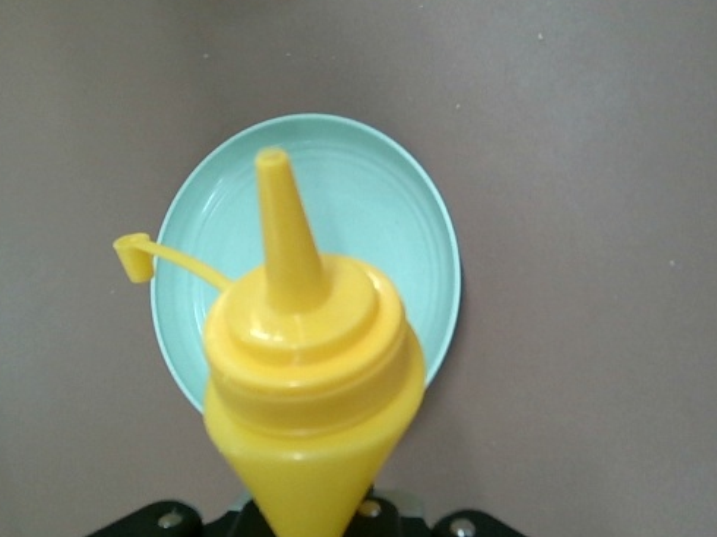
[INFO] point <387, 59> depth from viewpoint (metres): 0.355
[INFO] point <117, 195> depth (metres): 0.418
[INFO] farther target (point <628, 354>, point <335, 142>): point <335, 142>
[INFO] point <129, 173> to point <414, 28> depth separation (metres): 0.065
[INFO] Euclidean distance point <628, 354> to point <129, 173> (metres): 0.352
[INFO] lens-to-point <245, 473> distance (metres): 0.103
[INFO] dist point <414, 28> to point <117, 195> (metres): 0.242
